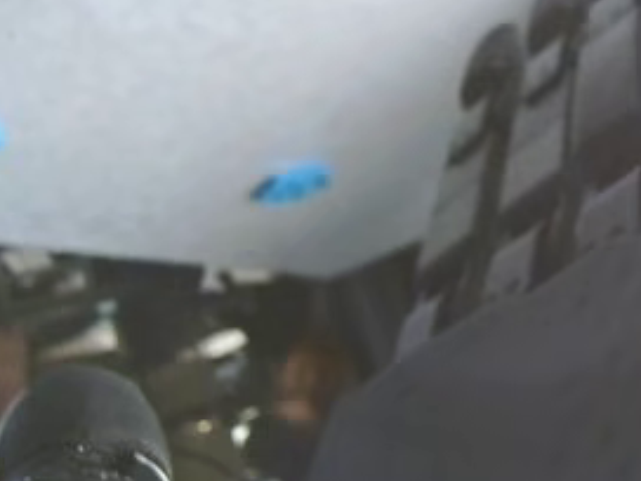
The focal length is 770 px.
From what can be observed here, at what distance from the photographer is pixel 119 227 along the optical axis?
19.68 inches

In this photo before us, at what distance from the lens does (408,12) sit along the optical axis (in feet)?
1.142

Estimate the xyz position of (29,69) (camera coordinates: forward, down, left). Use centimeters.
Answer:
(30.3, -6.2, 10.2)

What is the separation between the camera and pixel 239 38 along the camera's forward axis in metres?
0.326

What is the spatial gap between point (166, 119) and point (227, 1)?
9.5 cm

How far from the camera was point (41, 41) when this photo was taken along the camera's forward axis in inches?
11.37

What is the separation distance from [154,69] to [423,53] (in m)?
0.137

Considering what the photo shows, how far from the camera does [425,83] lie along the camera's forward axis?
0.435 metres

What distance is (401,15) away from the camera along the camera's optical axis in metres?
0.348

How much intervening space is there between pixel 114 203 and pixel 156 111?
0.105m

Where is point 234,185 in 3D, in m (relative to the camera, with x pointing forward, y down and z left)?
(0.492, -0.034, 0.051)

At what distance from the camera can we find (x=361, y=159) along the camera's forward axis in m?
0.529

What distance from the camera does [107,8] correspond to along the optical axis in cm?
28.1

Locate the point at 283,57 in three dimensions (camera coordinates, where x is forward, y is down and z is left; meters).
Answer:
(0.353, -0.082, 0.016)

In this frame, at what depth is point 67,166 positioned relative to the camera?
39.4 cm
